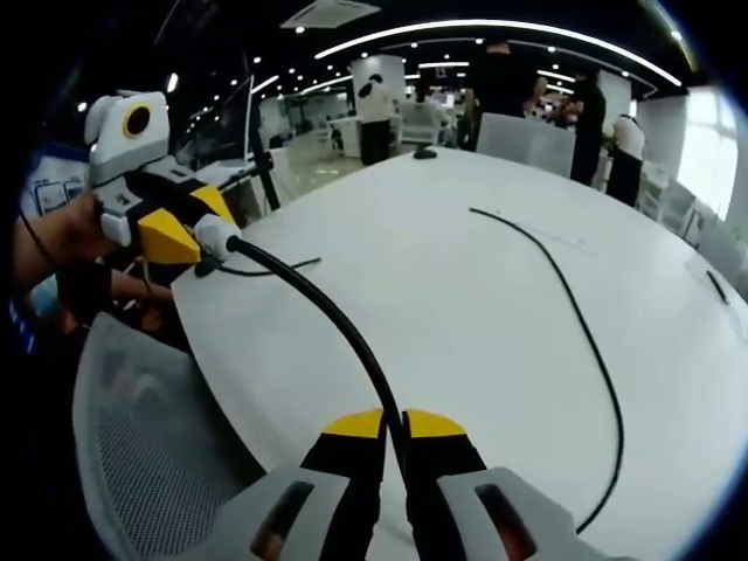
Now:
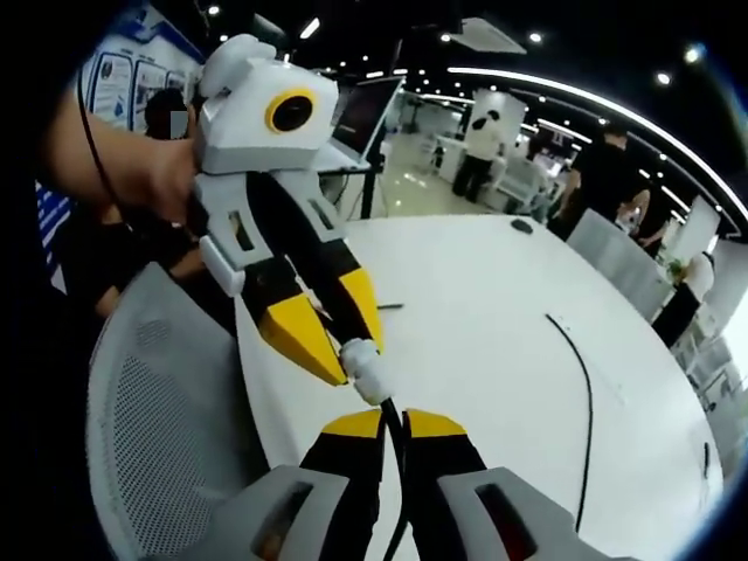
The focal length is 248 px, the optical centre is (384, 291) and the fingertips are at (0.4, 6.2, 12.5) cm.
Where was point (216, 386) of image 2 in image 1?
[184, 400]
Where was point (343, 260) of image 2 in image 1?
[192, 186]
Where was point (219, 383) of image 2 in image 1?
[186, 400]
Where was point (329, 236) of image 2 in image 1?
[182, 179]
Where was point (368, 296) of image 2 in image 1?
[216, 198]
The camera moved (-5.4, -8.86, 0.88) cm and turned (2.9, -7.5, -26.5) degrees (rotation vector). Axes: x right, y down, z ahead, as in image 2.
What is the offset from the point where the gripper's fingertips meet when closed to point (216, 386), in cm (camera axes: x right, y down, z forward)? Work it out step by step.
In image 1: (184, 400)
Lens distortion: too large to triangulate
Estimated depth ≈ 23.3 cm
Right of the camera ≈ -20.3 cm
Down from the camera ≈ 11.5 cm
From the fingertips = (right, down, depth) - fingertips = (-20.3, 11.5, 23.3) - (0.4, 6.2, 12.5) = (-20.7, 5.3, 10.8) cm
Between the fingers? no
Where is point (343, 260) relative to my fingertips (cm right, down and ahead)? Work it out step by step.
In image 1: (192, 186)
Lens distortion: too large to triangulate
Estimated depth ≈ 13.3 cm
Right of the camera = (x - centre x) × depth / focal length = (343 - 384) × 13.3 / 248 = -2.2 cm
Down from the camera = (y - centre y) × depth / focal length = (260 - 291) × 13.3 / 248 = -1.7 cm
From the fingertips = (right, down, depth) - fingertips = (-2.2, -1.7, 13.3) - (0.4, 6.2, 12.5) = (-2.6, -7.9, 0.8) cm
Between the fingers? no
